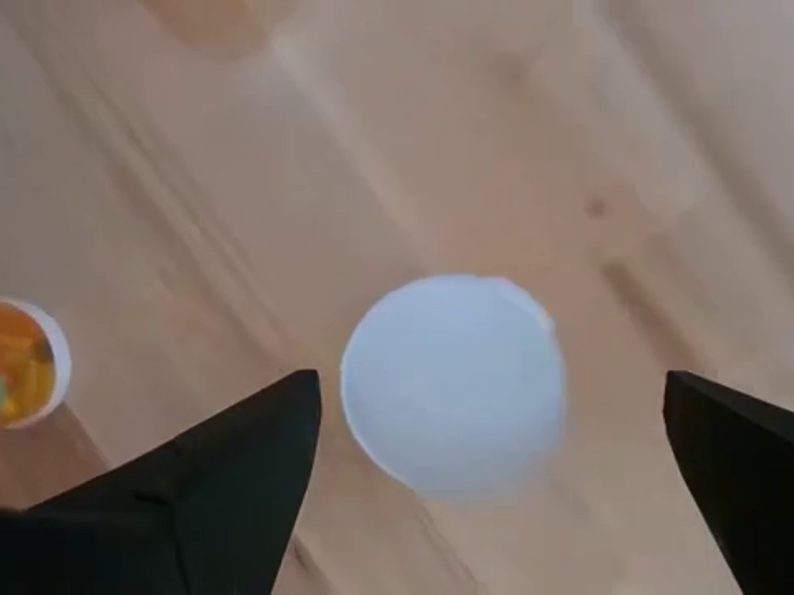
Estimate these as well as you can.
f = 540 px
Compared to 0.8 inches, is the white cap at [452, 366] wider? Return a boolean. True
